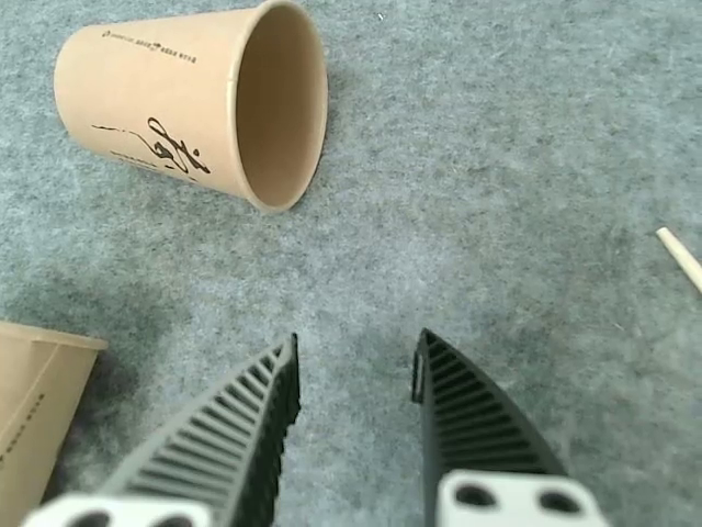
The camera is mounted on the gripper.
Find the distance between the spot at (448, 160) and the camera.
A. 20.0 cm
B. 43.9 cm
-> A
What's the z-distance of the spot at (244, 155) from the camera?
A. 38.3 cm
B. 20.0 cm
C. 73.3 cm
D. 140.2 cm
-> B
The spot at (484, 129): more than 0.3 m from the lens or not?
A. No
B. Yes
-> A
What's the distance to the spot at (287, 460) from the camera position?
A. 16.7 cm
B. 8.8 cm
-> A
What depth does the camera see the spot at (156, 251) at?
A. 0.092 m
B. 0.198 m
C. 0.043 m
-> B
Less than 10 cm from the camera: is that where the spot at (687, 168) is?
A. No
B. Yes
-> A
